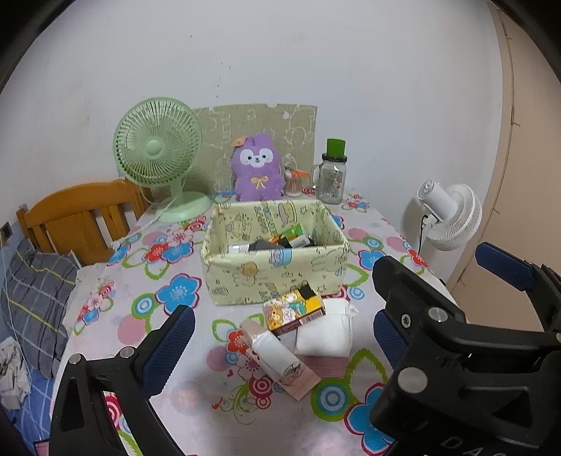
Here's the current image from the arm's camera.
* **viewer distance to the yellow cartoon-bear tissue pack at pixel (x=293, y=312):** 26.6 centimeters.
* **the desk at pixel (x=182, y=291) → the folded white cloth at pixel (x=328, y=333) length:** 24.3 centimeters.
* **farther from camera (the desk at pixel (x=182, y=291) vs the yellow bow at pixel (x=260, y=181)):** The yellow bow.
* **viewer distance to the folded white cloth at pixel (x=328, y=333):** 25.4 centimeters.
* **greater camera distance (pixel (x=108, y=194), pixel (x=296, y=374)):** Pixel (x=108, y=194).
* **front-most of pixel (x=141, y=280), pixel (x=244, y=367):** Pixel (x=244, y=367).
